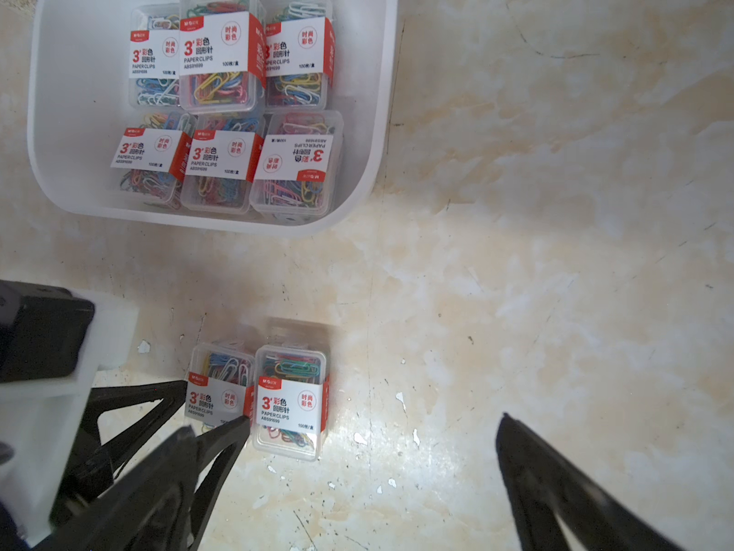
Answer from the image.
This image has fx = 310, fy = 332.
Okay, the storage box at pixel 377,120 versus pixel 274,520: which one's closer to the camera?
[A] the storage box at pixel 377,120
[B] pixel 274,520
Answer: [A] the storage box at pixel 377,120
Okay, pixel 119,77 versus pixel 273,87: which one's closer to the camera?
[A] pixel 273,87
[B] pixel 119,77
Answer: [A] pixel 273,87
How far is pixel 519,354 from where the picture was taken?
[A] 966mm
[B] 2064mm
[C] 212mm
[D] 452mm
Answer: [C] 212mm
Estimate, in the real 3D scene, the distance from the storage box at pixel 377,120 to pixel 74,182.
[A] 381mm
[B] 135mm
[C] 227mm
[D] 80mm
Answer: [C] 227mm
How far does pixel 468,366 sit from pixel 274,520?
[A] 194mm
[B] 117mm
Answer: [A] 194mm
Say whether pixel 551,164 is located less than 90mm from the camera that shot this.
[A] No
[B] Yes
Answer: [A] No
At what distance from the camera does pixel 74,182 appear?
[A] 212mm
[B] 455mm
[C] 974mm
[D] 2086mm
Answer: [A] 212mm
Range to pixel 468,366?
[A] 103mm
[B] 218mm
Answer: [B] 218mm
